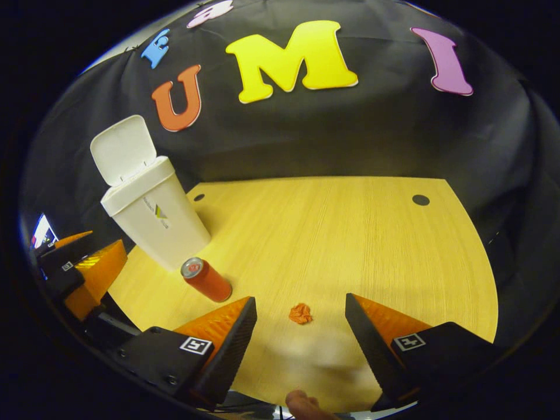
- the red pop can at <206, 278>-to-wooden desk at <346, 245> depth gap: 95 mm
- Distance (the small orange crumpled paper at <299, 314>, the wooden desk at <346, 245>): 198 mm
- depth at the white desktop bin at <153, 217>: 377 mm
- range the point at <262, 344> to the red pop can at <206, 278>: 176 mm
- depth reading for the point at <440, 237>: 321 mm
